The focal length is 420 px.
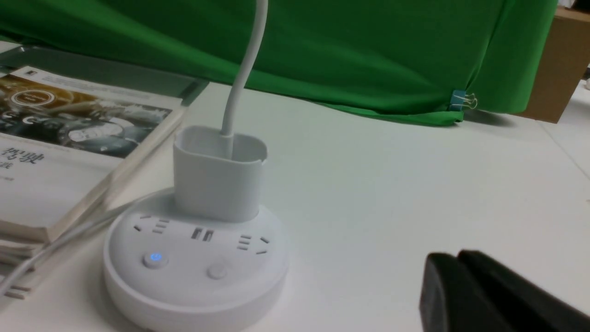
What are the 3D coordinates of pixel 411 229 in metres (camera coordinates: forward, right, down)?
(0.373, 0.104, 0.052)

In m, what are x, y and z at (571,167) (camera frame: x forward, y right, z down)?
(0.507, 0.335, -0.005)

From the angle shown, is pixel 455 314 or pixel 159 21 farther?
pixel 159 21

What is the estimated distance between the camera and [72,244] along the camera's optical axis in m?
0.304

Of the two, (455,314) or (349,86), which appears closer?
(455,314)

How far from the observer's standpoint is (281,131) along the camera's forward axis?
1.595 ft

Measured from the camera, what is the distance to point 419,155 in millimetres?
485

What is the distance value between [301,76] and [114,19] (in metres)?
0.267

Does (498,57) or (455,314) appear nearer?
(455,314)

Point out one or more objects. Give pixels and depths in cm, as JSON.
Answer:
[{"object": "lit button", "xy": [155, 258], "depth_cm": 27.4}]

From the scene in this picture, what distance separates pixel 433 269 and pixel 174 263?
202 mm

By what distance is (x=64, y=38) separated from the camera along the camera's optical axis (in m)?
0.584

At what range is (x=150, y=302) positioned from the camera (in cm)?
24.8

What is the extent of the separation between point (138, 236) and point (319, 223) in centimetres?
14.8

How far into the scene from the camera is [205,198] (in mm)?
311

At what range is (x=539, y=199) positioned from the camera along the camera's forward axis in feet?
1.448

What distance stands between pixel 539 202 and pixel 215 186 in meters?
0.338

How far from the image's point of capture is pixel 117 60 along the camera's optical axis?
0.588m
